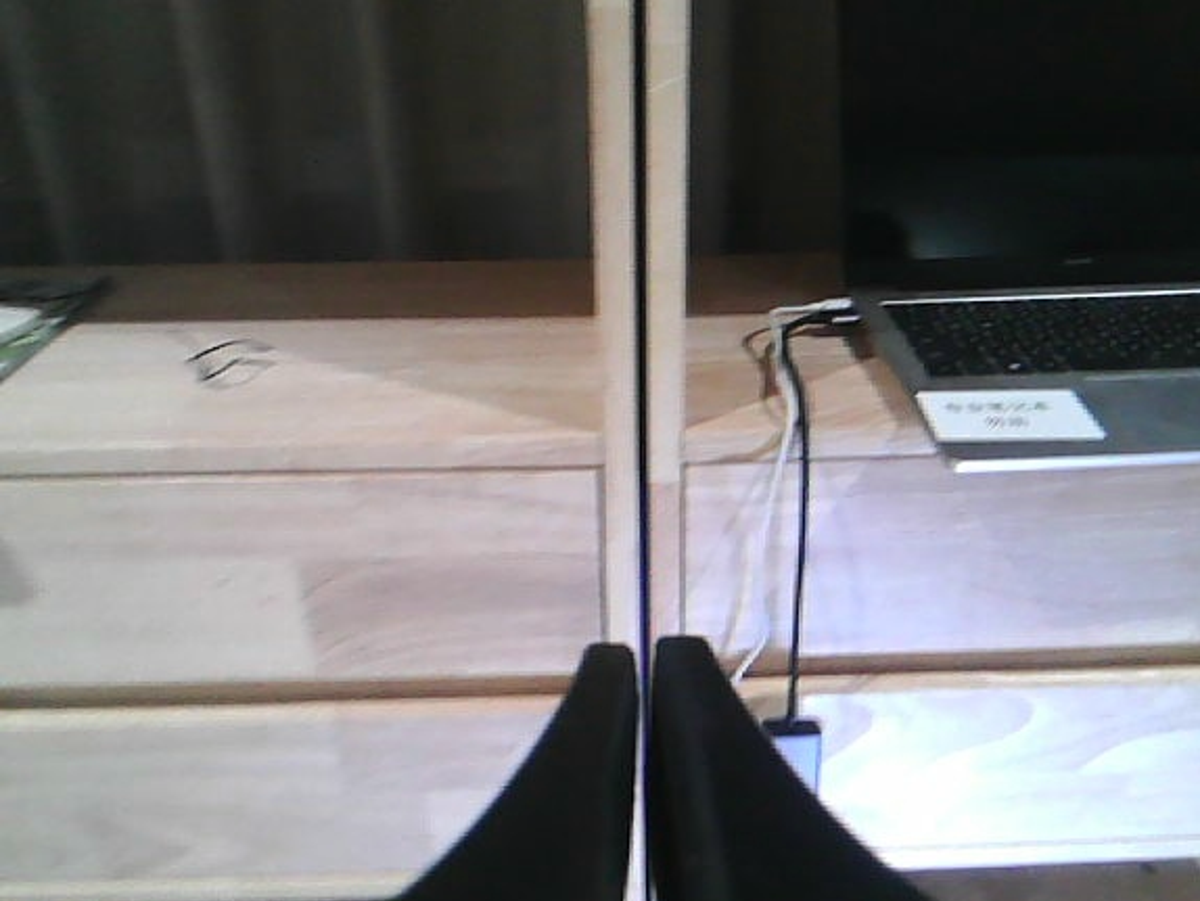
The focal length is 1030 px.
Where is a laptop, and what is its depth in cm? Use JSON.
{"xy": [1075, 172], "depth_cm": 67.7}
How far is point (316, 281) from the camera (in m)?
0.759
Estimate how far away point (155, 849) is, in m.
0.661
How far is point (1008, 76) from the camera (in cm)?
66.7
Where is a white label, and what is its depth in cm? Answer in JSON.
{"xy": [964, 414], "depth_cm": 52.0}
